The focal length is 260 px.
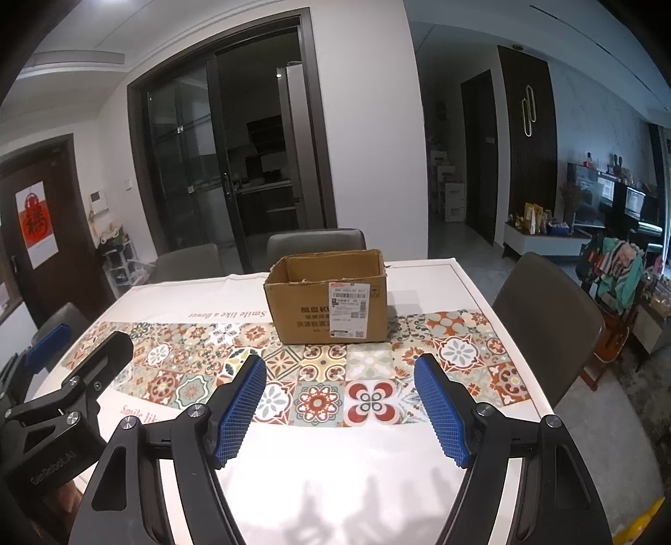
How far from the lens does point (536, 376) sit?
0.41 metres

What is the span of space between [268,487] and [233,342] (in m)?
0.37

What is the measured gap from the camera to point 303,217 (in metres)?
1.86

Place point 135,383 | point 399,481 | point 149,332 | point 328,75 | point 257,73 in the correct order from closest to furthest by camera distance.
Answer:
point 399,481 < point 135,383 < point 149,332 < point 328,75 < point 257,73

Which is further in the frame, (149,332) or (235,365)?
(149,332)

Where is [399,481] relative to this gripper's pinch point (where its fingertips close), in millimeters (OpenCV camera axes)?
(80, 226, 144)

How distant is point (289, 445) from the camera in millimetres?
341

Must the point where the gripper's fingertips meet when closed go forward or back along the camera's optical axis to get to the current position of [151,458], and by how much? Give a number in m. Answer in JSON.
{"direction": "back", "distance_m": 0.068}

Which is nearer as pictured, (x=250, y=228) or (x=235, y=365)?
(x=235, y=365)

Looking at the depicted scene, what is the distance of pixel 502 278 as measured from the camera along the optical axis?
6.574 feet

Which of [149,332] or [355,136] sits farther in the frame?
[355,136]

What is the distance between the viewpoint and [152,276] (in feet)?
5.81

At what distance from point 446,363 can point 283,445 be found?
1.071 ft

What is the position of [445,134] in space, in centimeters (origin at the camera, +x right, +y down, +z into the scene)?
(158.7, -231.8, 313.8)

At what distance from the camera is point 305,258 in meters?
0.60

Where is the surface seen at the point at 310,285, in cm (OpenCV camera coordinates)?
(-5.3, -0.6, 46.6)

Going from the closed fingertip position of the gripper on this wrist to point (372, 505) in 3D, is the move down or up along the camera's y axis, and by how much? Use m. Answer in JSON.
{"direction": "down", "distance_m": 0.246}

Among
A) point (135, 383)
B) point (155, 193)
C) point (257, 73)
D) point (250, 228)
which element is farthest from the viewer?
point (250, 228)

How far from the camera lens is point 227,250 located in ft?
6.22

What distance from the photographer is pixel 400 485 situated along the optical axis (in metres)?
0.27

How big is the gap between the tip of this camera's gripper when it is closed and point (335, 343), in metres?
0.41

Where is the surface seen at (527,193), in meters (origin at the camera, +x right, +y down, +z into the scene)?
(1.907, -0.969, 1.979)

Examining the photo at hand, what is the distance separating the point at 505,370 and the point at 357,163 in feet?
4.50

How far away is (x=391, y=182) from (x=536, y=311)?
1.22 m

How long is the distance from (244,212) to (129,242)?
203.2 centimetres

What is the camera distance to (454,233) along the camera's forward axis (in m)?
3.08

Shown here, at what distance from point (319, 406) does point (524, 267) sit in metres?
0.59
